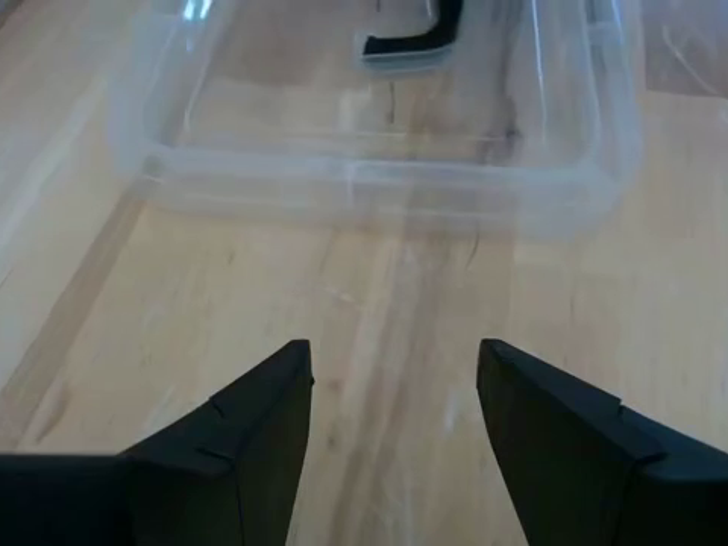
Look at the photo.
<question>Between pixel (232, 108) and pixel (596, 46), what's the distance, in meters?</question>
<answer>0.16 m.</answer>
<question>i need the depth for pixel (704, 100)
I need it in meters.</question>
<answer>0.20 m.</answer>
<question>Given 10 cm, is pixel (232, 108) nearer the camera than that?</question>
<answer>No.</answer>
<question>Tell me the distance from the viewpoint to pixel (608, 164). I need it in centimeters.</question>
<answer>19 cm.</answer>
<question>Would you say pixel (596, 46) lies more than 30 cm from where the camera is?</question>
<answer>No.</answer>
